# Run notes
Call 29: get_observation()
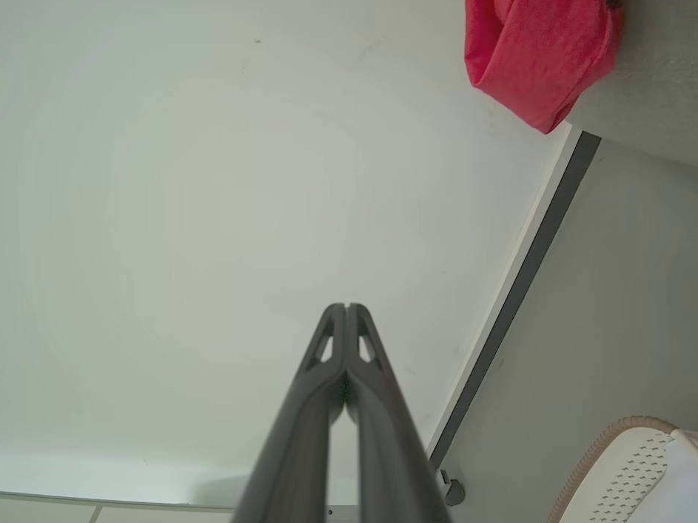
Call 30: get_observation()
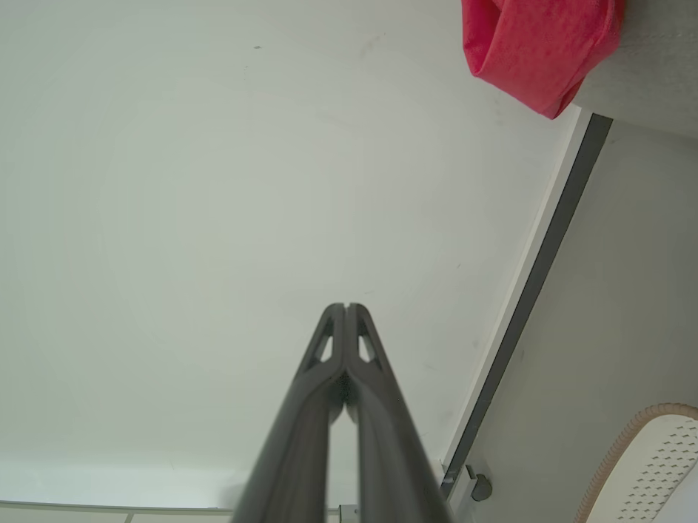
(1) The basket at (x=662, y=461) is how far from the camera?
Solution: 382 millimetres.
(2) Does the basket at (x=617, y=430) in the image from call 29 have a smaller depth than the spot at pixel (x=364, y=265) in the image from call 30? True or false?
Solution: True.
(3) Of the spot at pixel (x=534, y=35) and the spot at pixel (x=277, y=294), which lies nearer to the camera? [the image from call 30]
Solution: The spot at pixel (x=534, y=35).
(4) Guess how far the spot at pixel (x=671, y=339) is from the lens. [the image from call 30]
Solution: 477 millimetres.
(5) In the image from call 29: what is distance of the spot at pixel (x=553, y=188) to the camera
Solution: 660 millimetres.
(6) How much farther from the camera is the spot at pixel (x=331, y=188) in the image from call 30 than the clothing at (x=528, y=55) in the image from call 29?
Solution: 446 millimetres.
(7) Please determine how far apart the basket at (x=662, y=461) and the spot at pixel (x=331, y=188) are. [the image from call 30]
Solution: 594 millimetres.
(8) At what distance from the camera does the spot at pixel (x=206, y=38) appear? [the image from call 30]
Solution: 535 millimetres.
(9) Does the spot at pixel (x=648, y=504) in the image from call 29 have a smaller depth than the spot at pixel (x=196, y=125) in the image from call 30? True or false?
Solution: True.
